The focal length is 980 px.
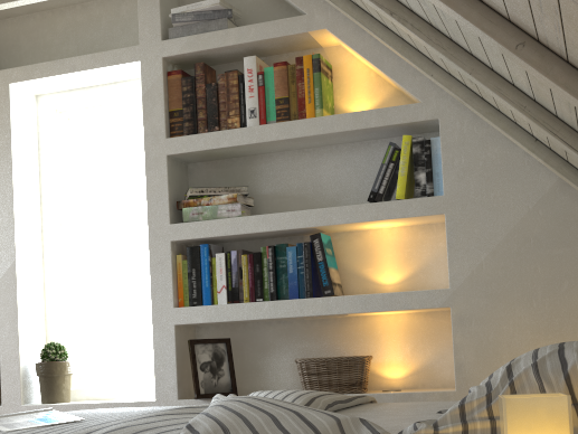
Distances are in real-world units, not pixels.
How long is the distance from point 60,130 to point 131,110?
1.11 ft

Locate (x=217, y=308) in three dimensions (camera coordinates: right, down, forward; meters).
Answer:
(-0.27, 0.34, 3.66)

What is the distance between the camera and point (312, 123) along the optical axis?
3629mm

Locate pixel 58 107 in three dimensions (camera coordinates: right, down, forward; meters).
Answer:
(-1.00, -0.47, 4.27)

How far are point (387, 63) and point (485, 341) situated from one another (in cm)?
104

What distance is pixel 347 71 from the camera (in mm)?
3826

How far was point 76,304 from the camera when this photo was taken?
418cm

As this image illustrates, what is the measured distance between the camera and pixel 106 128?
4.30 m

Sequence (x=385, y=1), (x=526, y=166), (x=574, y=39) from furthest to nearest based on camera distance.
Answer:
(x=526, y=166), (x=385, y=1), (x=574, y=39)

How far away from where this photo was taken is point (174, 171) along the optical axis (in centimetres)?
385

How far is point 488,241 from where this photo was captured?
11.1 feet

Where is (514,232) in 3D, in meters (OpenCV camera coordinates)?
(0.75, 0.05, 3.36)

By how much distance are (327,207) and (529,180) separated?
2.56ft

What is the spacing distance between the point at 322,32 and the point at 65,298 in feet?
5.11

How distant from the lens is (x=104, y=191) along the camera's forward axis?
14.0 feet

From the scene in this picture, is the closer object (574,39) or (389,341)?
(574,39)

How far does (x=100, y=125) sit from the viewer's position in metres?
4.31

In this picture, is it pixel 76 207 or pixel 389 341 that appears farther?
pixel 76 207

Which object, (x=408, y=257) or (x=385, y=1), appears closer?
(x=385, y=1)

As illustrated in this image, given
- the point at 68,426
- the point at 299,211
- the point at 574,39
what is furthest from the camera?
the point at 299,211

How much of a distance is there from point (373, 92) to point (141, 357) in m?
1.46

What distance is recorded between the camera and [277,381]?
148 inches

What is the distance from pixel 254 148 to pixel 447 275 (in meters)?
0.87
